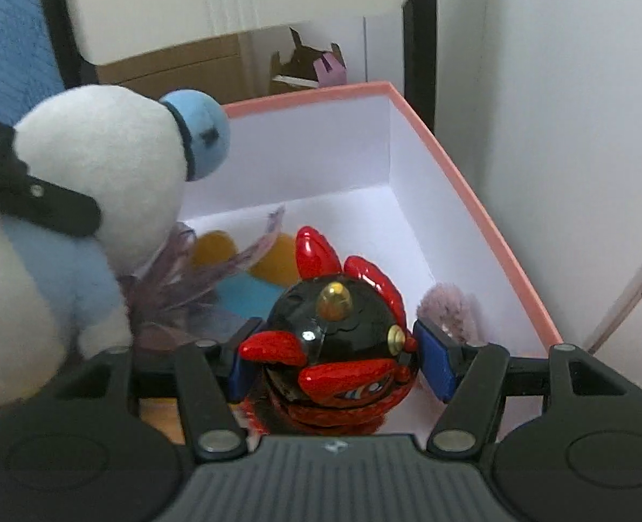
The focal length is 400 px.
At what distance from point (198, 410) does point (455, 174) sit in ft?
0.617

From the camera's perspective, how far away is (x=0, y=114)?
0.300 metres

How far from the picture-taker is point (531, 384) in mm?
84

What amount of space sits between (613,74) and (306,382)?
25.1cm

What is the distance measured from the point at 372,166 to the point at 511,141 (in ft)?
0.472

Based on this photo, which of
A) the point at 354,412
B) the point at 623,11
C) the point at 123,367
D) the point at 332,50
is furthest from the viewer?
the point at 332,50

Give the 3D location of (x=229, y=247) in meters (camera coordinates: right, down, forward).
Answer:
(-0.057, -0.008, 0.248)

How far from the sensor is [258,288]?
0.756 feet

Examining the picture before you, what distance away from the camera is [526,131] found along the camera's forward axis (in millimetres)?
318

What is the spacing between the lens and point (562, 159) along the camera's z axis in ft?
0.882

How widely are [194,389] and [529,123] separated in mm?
348

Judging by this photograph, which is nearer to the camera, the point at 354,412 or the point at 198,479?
the point at 198,479

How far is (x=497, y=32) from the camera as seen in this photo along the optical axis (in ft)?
1.048

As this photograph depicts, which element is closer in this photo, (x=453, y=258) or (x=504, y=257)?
(x=504, y=257)

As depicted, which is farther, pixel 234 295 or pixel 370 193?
pixel 370 193

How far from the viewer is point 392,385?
116mm

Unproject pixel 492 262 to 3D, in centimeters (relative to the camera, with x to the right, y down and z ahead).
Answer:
(8.4, 0.2, 18.5)

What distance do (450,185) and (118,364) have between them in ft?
0.643

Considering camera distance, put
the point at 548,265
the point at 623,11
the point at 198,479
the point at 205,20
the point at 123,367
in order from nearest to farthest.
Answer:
the point at 198,479, the point at 123,367, the point at 623,11, the point at 205,20, the point at 548,265

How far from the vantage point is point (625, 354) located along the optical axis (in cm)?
22.7

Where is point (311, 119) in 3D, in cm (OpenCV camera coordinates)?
(-0.8, -11.7, 32.0)

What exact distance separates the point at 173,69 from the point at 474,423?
703mm

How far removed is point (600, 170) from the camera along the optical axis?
22.2 cm
